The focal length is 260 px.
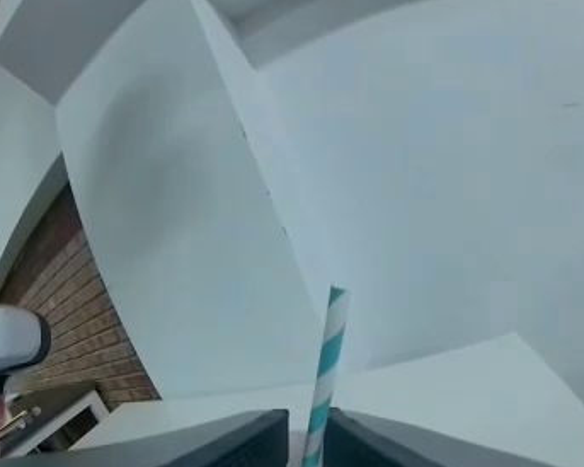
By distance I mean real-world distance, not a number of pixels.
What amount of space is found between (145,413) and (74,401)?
0.692 m

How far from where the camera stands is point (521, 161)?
0.376m

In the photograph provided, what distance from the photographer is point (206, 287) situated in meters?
0.375

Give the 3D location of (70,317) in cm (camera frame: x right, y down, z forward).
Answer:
(-90.5, 30.5, 82.9)

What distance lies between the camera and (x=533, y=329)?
0.379m

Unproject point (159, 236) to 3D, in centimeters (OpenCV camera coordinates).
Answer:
(-21.4, 0.0, 39.4)

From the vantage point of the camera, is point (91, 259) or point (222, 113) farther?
point (91, 259)

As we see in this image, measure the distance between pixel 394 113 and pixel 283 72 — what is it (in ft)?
0.749

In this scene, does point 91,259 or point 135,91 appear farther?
point 91,259

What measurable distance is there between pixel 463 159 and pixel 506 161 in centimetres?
8.4

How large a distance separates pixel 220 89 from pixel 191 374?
18.37 inches

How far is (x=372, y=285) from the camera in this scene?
0.472m

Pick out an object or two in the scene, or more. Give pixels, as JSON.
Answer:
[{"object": "teal-and-white striped straw", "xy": [319, 392]}]

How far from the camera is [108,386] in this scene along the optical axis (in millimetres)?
808

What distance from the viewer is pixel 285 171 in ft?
1.406

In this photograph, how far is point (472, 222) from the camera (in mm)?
412

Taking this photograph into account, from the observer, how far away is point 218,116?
0.341m

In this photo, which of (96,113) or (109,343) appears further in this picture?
(109,343)
